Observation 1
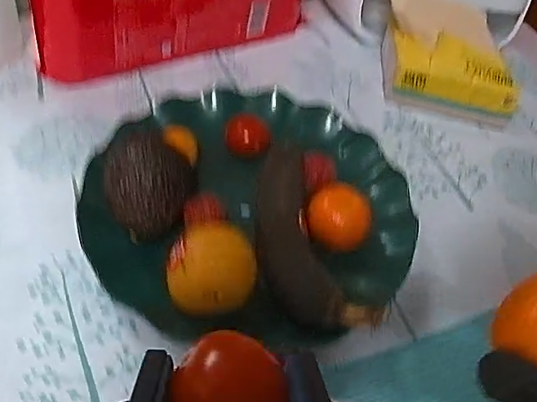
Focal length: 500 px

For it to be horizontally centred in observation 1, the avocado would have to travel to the right.
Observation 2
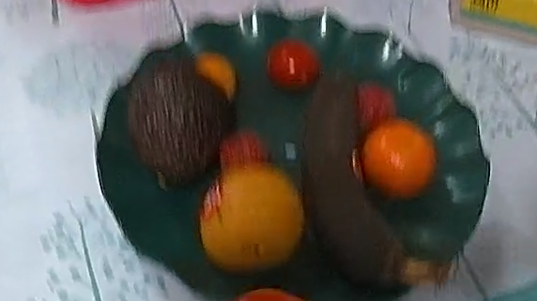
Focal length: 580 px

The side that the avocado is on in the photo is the left.
